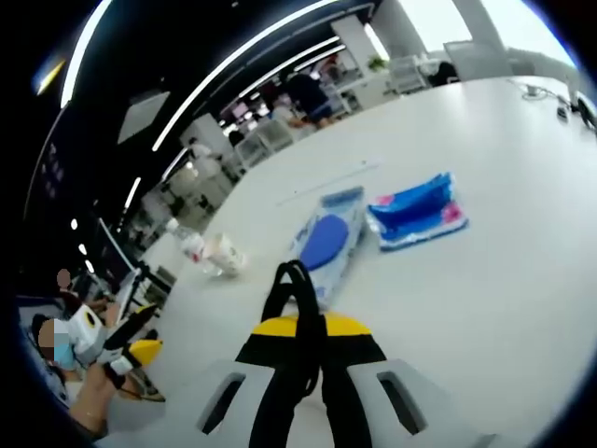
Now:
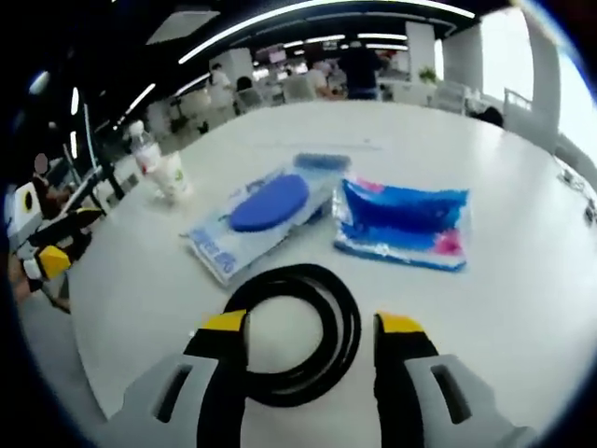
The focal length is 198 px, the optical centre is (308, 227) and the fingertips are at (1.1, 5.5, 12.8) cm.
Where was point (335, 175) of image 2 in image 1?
[358, 203]
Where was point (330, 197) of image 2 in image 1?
[365, 220]
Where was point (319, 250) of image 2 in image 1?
[372, 258]
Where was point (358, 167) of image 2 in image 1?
[369, 188]
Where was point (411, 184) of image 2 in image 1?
[412, 182]
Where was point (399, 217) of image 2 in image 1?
[414, 212]
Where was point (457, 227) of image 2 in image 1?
[452, 199]
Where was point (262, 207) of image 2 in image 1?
[319, 247]
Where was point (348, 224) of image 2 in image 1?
[384, 232]
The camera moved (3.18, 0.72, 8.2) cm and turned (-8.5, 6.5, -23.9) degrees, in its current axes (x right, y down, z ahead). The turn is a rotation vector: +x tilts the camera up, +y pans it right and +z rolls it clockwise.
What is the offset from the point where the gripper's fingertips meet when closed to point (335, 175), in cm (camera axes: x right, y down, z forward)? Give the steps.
Same point in image 1: (358, 203)
Lens distortion: too large to triangulate
Depth by eye ≈ 24.4 cm
Right of the camera ≈ 3.3 cm
Down from the camera ≈ -6.6 cm
From the fingertips = (right, down, depth) − fingertips = (3.3, -6.6, 24.4) − (1.1, 5.5, 12.8) = (2.2, -12.1, 11.6) cm
Between the fingers? no
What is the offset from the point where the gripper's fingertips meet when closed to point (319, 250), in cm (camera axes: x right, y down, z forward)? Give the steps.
Same point in image 1: (372, 258)
Lens distortion: too large to triangulate
Depth by eye ≈ 18.4 cm
Right of the camera = (x − centre x) × depth ÷ focal length = (319 − 308) × 18.4 ÷ 198 = 1.0 cm
Down from the camera = (y − centre y) × depth ÷ focal length = (250 − 227) × 18.4 ÷ 198 = 2.1 cm
From the fingertips = (right, down, depth) − fingertips = (1.0, 2.1, 18.4) − (1.1, 5.5, 12.8) = (-0.1, -3.4, 5.6) cm
Between the fingers? no
